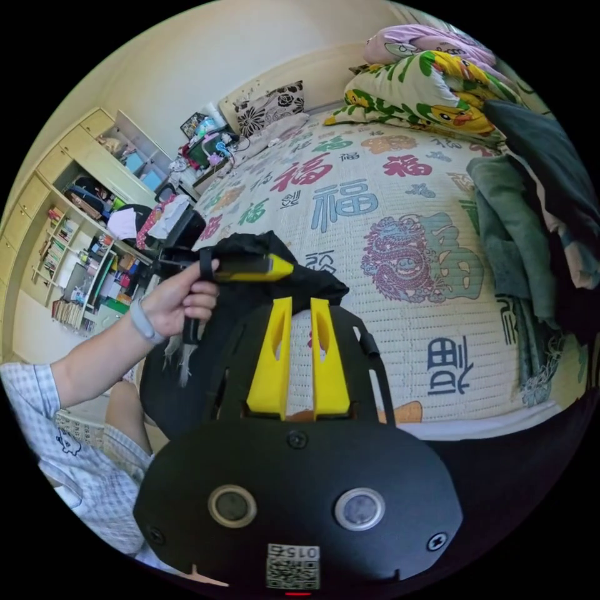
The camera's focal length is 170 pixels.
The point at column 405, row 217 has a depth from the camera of 277 millimetres.
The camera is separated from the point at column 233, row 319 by 347 millimetres.
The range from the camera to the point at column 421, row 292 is 221 millimetres.
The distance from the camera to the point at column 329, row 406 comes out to 59 millimetres.
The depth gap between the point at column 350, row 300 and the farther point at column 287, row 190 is 221 millimetres.
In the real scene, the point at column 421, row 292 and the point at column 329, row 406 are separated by 237 millimetres, point to point.
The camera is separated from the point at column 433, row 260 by 228 millimetres.
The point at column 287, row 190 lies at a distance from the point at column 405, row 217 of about 374 millimetres.
